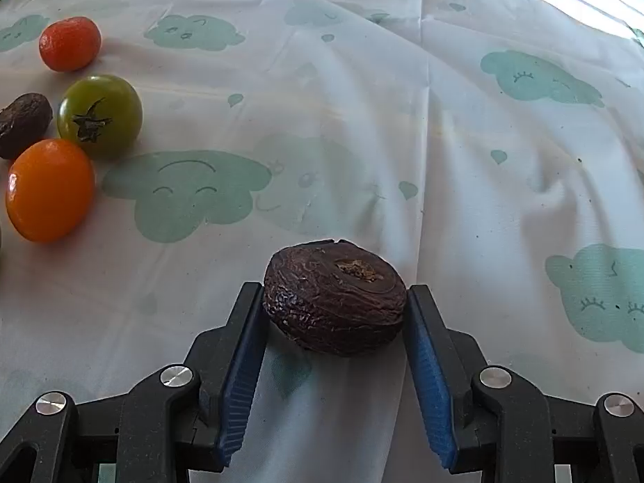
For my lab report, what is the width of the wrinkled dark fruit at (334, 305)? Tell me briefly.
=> roughly 38 millimeters
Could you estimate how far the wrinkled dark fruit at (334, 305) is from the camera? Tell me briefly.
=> I'd say 103 millimeters.
